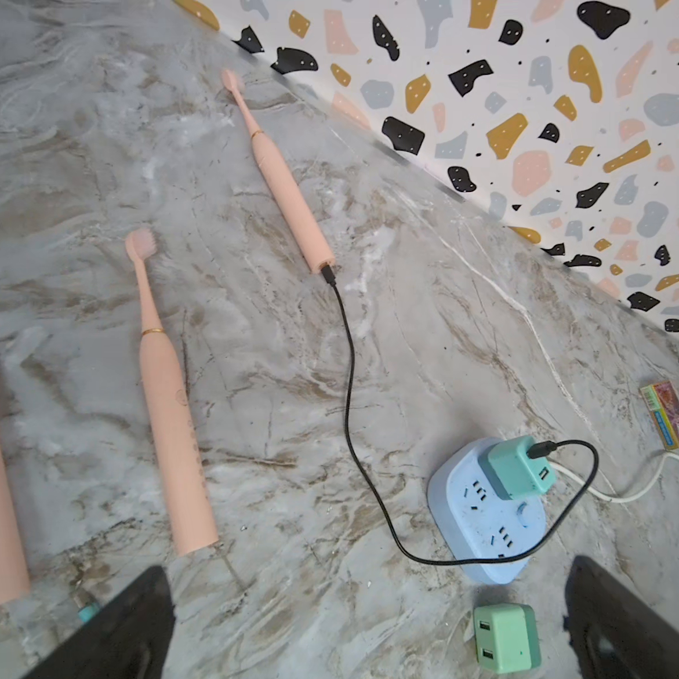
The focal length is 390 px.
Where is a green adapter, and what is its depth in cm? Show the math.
Position in the image: (505, 635)
Endpoints: (475, 641), (537, 634)
Apparent size = √((537 − 475)² + (641 − 634)²) = 62 px
Physical size ≈ 5.0 cm
Depth = focal length × physical size / apparent size = 390 × 5.0 / 62 = 31.5 cm
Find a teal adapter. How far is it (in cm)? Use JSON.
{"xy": [514, 467], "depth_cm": 31.1}
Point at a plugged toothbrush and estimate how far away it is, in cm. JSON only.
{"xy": [291, 198], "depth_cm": 35.6}
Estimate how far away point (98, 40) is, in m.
0.339
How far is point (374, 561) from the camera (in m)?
0.299
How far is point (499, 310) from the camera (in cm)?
47.9
